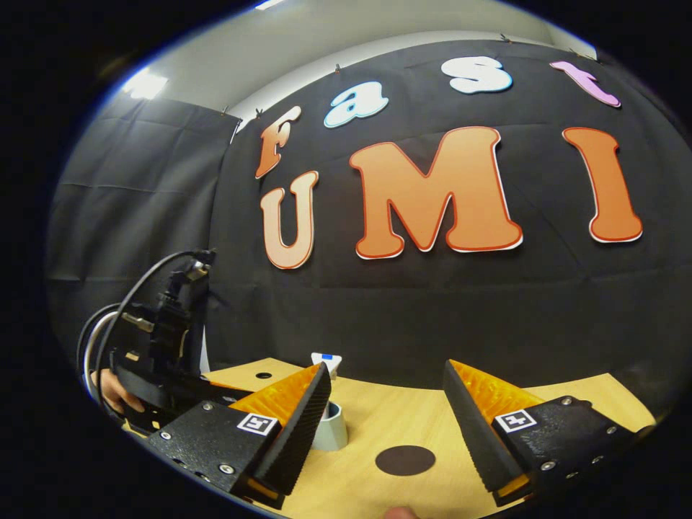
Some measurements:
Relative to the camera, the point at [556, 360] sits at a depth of 26.4 centimetres.
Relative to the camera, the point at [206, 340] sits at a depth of 82.3 centimetres.
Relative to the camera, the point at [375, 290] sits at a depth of 49.9 centimetres.
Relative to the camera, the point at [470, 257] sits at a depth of 38.0 centimetres.
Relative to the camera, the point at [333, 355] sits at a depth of 57.4 centimetres.
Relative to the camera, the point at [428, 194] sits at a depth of 42.2 centimetres.
